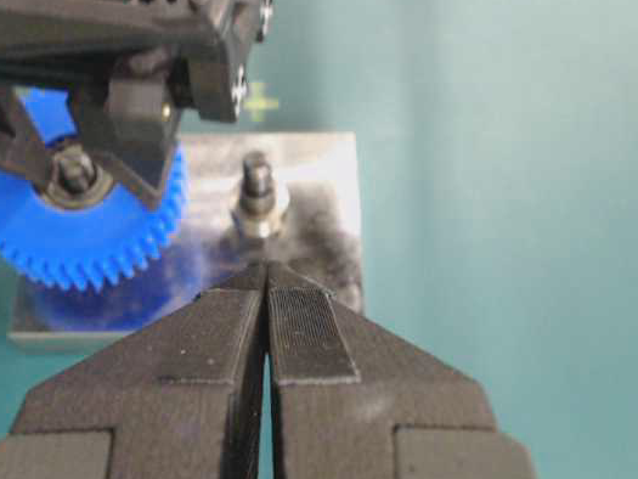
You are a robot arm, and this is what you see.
1. Looking at this photo, would you say the spot at (400, 441) is nearer to the camera than the spot at (442, 235)?
Yes.
2. Give an estimate of the distance between the spot at (157, 198) and the spot at (78, 416). Tell me briefly.
Around 17.2 centimeters.
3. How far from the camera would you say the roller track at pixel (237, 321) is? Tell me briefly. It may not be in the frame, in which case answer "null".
null
4. At which pixel can you see a plate, and how far away, in cm? It may not be in the frame, in which case answer "null".
(322, 208), 31.2 centimeters
